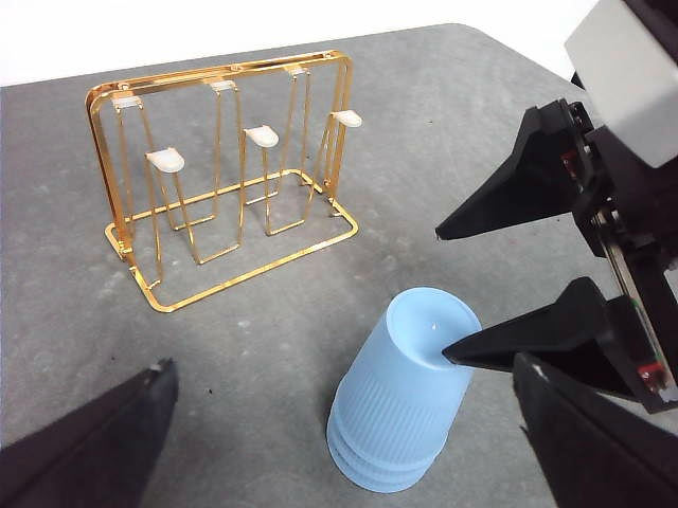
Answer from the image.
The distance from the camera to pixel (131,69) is 696 millimetres.
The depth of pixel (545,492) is 365 millimetres.
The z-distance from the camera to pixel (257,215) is 526 millimetres.
